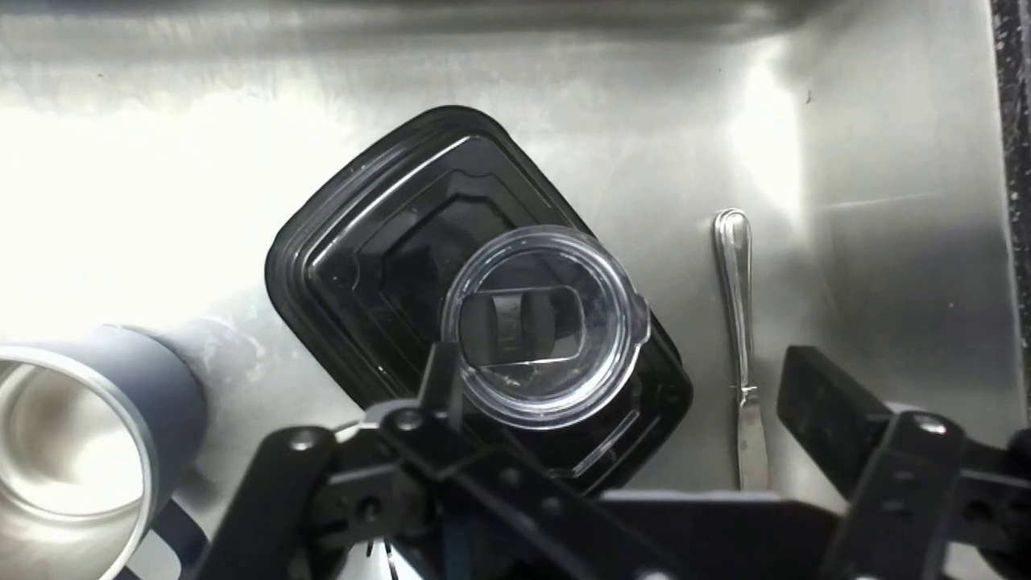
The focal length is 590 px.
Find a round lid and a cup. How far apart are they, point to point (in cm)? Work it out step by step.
Round lid: pixel (545, 319), depth ≈ 27.1 cm
Cup: pixel (91, 445), depth ≈ 27.2 cm
Difference across the image ≈ 21.6 cm
Depth difference = 27.2 − 27.1 = 0.1 cm
Straight-line distance = √(difference across the image² + depth difference²) = √(21.6² + 0.1²) = 21.6 cm
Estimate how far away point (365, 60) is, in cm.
29.9
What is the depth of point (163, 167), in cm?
27.8
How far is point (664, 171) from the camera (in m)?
0.345
